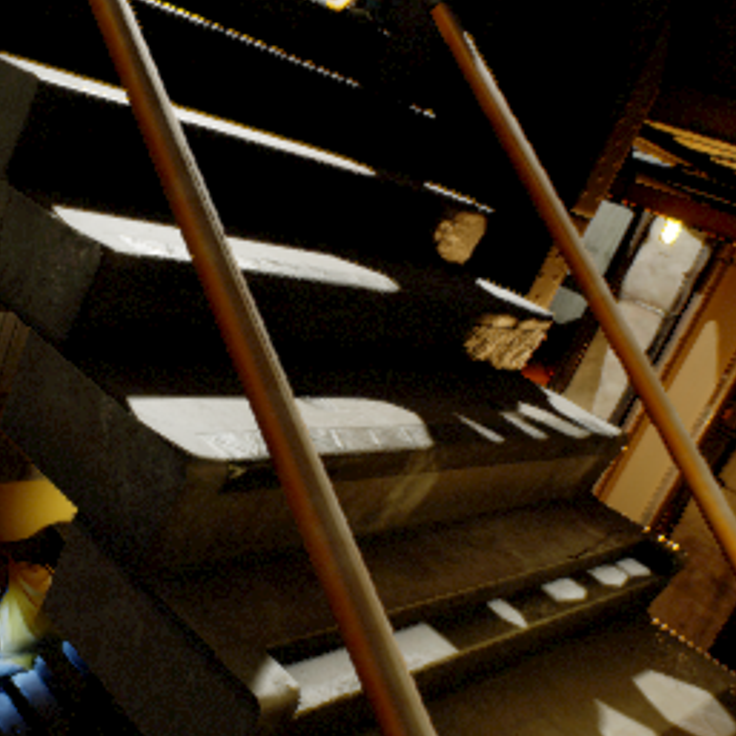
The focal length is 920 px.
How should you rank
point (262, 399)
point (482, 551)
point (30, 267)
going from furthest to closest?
point (482, 551)
point (30, 267)
point (262, 399)

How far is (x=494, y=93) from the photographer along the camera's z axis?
3.33 metres

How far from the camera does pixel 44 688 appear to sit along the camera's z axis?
35.1 feet

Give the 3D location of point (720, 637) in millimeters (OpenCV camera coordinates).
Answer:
(3152, 2522, 9619)

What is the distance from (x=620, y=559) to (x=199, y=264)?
1815 mm

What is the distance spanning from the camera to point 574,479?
3083mm

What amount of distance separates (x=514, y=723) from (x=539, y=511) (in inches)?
31.5

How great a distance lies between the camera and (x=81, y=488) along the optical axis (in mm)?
1713

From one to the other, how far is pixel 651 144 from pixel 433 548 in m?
4.19

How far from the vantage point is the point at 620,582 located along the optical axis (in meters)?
2.83

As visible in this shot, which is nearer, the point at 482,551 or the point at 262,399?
the point at 262,399

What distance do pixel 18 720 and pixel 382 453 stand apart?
10136 millimetres

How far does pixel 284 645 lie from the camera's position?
1.65 m

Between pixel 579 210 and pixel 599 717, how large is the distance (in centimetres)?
223

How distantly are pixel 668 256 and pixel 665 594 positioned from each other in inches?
161

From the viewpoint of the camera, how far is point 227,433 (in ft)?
5.74

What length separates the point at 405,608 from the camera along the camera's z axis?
197 centimetres

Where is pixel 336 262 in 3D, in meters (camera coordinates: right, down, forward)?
(-0.11, -0.30, 2.61)

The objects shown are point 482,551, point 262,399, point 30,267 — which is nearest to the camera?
point 262,399

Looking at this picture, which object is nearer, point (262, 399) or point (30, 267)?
point (262, 399)

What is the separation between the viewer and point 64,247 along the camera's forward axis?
69.3 inches

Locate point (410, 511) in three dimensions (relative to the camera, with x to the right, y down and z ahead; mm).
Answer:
(80, 349, 2331)
